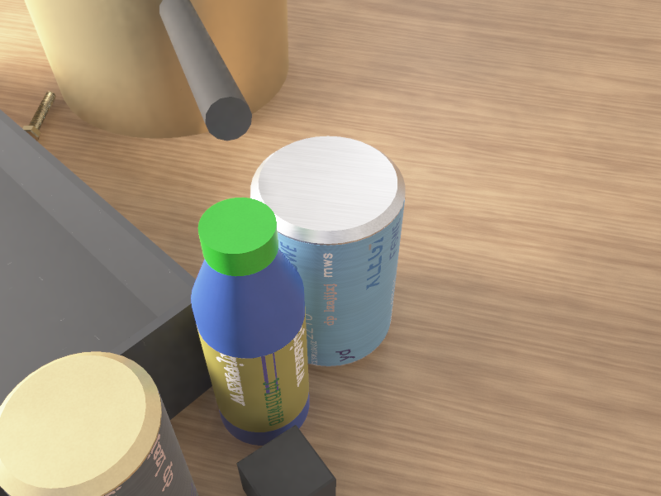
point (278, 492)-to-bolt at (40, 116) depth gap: 22.0 centimeters
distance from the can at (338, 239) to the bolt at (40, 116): 33.2 centimeters
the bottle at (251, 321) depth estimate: 26.6 centimeters
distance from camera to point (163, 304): 36.8 centimeters
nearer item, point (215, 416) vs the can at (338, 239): The can at (338, 239)
